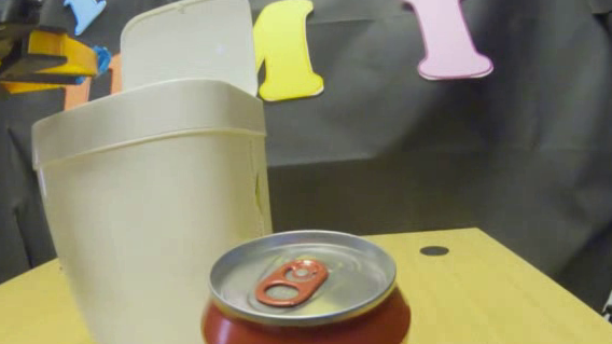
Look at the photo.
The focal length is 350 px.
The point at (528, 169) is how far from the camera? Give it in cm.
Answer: roughly 66.4 cm
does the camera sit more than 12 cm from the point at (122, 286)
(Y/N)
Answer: Y
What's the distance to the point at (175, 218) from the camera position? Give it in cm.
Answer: roughly 25.1 cm
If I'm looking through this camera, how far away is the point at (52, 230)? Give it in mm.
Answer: roughly 255 mm
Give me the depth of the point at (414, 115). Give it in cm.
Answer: roughly 72.2 cm
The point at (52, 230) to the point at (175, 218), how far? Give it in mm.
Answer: roughly 138 mm
